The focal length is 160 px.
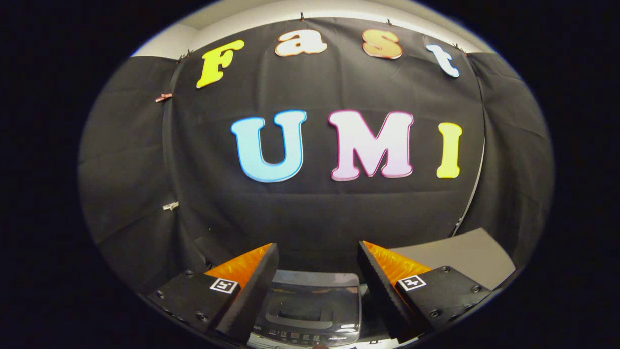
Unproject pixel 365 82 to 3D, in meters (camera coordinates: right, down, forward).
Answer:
(0.219, -0.435, 0.542)

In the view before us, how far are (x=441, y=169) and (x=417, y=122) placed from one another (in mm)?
266

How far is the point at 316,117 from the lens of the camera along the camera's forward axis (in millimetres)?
598

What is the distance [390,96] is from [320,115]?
0.311m

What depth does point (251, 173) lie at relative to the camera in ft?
2.203

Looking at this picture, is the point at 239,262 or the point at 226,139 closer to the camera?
the point at 239,262

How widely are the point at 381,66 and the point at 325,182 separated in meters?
0.644

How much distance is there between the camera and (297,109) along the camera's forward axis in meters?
0.599

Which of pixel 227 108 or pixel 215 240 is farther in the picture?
pixel 215 240

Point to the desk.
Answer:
(465, 253)

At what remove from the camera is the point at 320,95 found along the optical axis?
0.578 meters

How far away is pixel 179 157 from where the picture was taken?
695 millimetres

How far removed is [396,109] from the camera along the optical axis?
0.551m

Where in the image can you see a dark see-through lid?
(310, 307)

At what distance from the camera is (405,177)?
23.84 inches

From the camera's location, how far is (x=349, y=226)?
672 mm

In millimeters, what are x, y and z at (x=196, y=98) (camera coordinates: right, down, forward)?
(-610, -470, 626)

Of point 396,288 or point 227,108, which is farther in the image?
point 227,108

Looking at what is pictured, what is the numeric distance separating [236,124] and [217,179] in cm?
30.3
